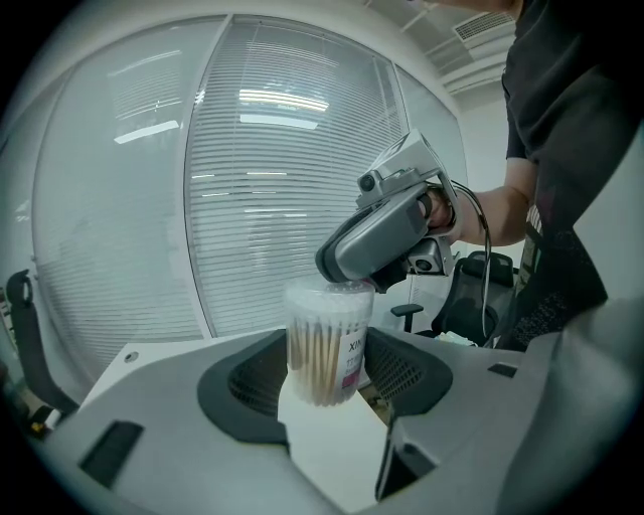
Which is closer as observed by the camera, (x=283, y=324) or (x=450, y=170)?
(x=283, y=324)

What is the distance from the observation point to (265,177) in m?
0.46

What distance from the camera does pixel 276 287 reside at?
21.33 inches

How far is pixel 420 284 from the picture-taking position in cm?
90.9

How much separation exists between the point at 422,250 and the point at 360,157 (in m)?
0.63

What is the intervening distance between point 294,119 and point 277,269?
1.877 feet

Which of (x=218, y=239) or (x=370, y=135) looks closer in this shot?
(x=218, y=239)

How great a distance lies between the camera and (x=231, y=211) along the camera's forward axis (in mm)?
439

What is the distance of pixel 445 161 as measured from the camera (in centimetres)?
88.1

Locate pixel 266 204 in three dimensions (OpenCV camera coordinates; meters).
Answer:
(-0.191, -0.180, 0.479)

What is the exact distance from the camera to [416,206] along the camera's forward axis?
0.307ft

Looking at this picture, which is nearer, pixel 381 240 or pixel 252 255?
pixel 381 240

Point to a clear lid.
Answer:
(331, 295)

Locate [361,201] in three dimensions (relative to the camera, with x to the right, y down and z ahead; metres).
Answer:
(0.046, -0.066, 0.170)

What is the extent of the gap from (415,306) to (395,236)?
3.110 ft

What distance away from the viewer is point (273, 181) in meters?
0.47

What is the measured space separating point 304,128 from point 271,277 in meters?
0.58

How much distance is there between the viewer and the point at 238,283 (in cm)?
48.7

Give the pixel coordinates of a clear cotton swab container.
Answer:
(323, 347)
